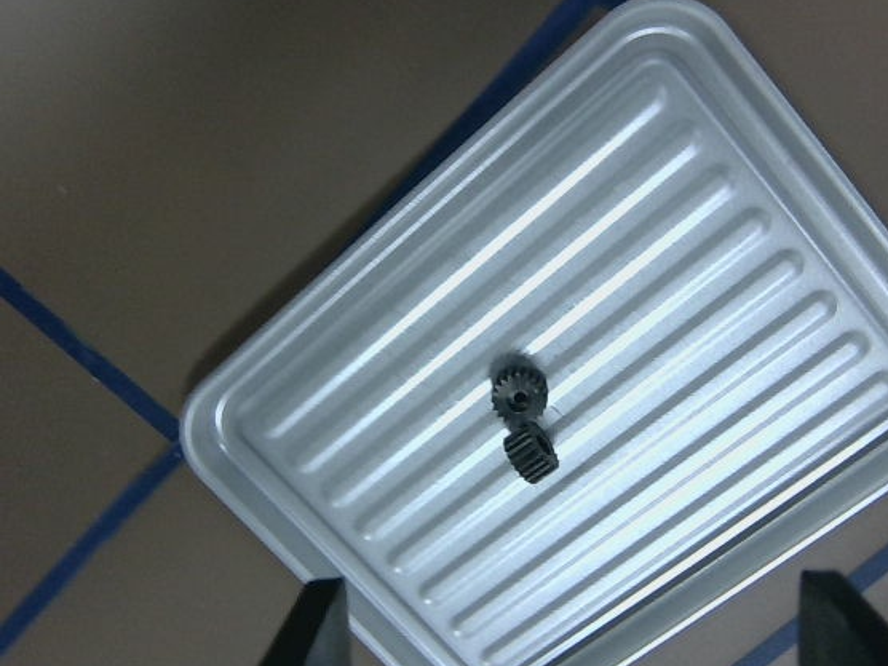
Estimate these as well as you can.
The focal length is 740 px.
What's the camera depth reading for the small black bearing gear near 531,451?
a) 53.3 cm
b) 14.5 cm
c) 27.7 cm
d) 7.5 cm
c
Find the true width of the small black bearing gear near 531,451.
1.7 cm
